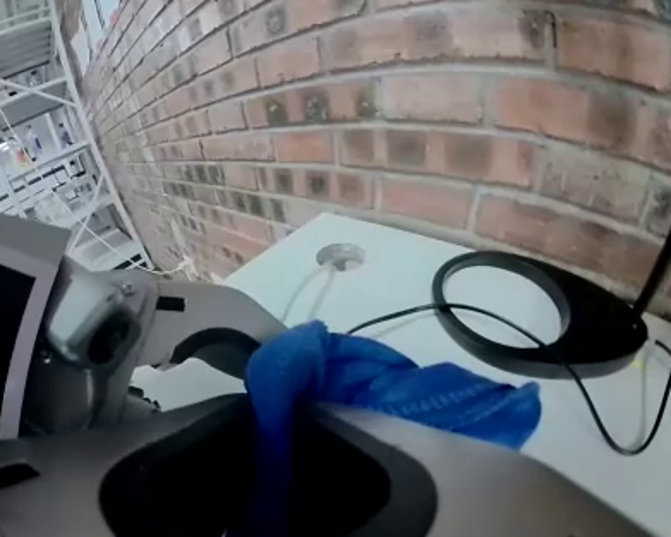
depth to the spot at [222, 342]: 113 mm
depth to the spot at [129, 343]: 71 mm
depth to the spot at [404, 211]: 338 mm
depth to the spot at [495, 199]: 265 mm
depth to the spot at [302, 96]: 317 mm
depth to the spot at [227, 98]: 386 mm
range the spot at [129, 343] to the spot at [438, 193]: 320 mm
